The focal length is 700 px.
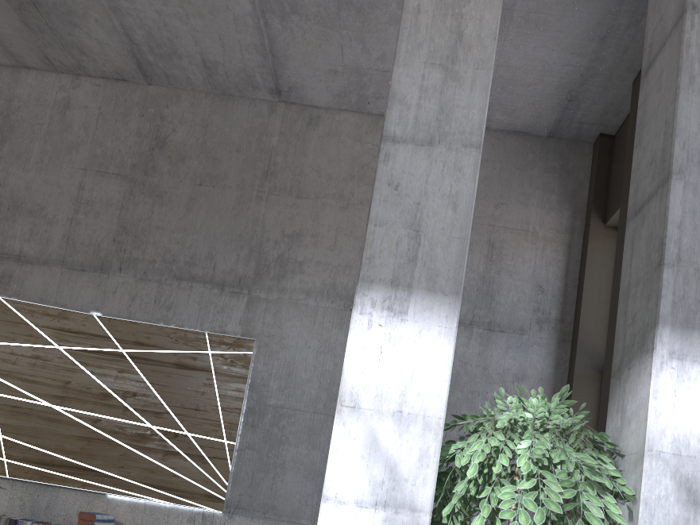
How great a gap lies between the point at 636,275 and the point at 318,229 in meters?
3.82

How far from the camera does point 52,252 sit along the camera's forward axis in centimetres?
649

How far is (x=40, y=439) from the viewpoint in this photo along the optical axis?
5.81 m

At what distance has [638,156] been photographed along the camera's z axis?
10.8 ft

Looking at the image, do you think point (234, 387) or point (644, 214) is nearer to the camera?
point (644, 214)

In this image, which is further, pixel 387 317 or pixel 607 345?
pixel 607 345

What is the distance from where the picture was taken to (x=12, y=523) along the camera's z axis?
545cm

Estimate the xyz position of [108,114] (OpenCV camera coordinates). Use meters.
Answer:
(-2.27, -1.36, 6.92)

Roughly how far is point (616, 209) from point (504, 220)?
96 centimetres

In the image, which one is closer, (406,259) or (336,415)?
(336,415)

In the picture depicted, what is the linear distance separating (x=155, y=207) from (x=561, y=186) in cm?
371

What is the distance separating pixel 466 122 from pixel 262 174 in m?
3.96

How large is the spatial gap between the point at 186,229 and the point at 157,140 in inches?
36.9

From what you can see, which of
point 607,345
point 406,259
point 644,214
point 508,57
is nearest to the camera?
point 406,259

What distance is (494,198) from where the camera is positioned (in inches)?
255

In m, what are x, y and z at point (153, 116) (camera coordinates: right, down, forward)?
(-1.84, -1.35, 6.89)

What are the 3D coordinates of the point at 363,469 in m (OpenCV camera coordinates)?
(0.05, 0.76, 2.47)

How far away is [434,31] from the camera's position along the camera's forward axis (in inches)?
120

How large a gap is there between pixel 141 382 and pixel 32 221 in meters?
1.87

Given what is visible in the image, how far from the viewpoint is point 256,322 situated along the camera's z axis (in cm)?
620

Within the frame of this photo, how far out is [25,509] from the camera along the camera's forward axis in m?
5.73

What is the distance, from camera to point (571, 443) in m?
2.61

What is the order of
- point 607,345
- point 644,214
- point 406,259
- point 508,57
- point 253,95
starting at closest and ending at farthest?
point 406,259, point 644,214, point 607,345, point 508,57, point 253,95
